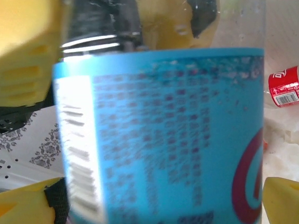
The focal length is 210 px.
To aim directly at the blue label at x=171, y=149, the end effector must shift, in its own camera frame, up.
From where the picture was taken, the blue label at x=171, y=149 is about 5.4 centimeters away.
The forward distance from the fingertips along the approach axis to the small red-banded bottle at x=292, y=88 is 23.4 centimeters.
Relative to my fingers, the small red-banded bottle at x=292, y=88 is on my right.
